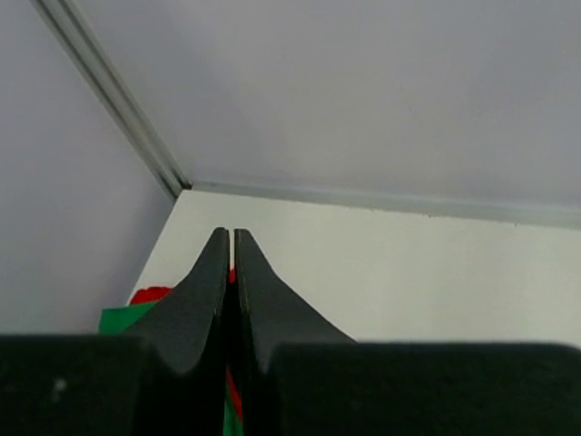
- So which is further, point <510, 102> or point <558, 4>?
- Point <510, 102>.
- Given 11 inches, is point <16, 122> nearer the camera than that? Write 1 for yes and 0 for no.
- 0
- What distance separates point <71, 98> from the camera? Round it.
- 26 inches.
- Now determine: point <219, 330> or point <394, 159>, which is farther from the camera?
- Point <394, 159>.
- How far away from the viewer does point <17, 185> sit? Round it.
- 24 inches.
